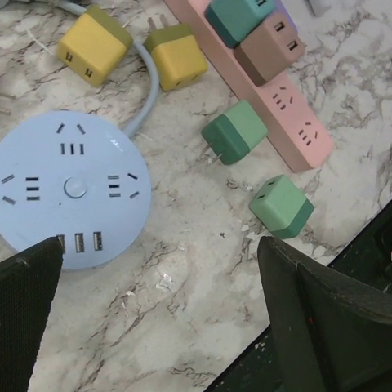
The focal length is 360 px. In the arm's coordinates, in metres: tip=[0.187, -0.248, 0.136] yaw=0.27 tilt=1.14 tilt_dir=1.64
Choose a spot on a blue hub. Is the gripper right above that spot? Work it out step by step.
Blue hub: at (67, 190)
Where the gripper would land: (105, 257)
Error right in the image ≈ -0.028 m
Error up in the image ≈ 0.043 m
Image right, in the arm's axes = (cos(yaw), sin(yaw)) = (cos(0.27), sin(0.27)) = (0.964, 0.267)
Image up, in the arm's axes = (-sin(yaw), cos(yaw)) = (-0.267, 0.964)
Move = error right × image right + error up × image up = -0.028 × (0.964, 0.267) + 0.043 × (-0.267, 0.964) = (-0.038, 0.034) m
Target = tip + move = (0.187, -0.248) + (-0.038, 0.034) = (0.149, -0.214) m
Distance to move = √((-0.038)² + 0.034²) = 0.051 m
Lined up (within 0.02 m)? 0.051 ≥ 0.02, so no
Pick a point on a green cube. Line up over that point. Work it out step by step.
Green cube: at (282, 206)
Where the gripper would land: (105, 257)
Error right in the image ≈ 0.153 m
Error up in the image ≈ 0.048 m
Image right, in the arm's axes = (cos(yaw), sin(yaw)) = (cos(0.27), sin(0.27)) = (0.964, 0.267)
Image up, in the arm's axes = (-sin(yaw), cos(yaw)) = (-0.267, 0.964)
Move = error right × image right + error up × image up = 0.153 × (0.964, 0.267) + 0.048 × (-0.267, 0.964) = (0.135, 0.087) m
Target = tip + move = (0.187, -0.248) + (0.135, 0.087) = (0.322, -0.161) m
Distance to move = √(0.135² + 0.087²) = 0.161 m
Lined up before the move (within 0.02 m)? 0.161 ≥ 0.02, so no
